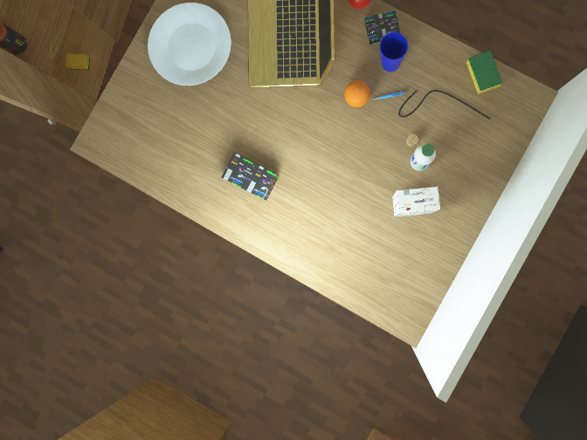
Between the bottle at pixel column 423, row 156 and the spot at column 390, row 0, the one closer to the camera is the bottle at pixel column 423, row 156.
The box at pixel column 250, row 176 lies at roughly 1.3 m from the camera.
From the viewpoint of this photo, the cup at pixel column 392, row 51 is 1.3 m away.
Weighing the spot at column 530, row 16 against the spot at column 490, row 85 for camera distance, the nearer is the spot at column 490, row 85.
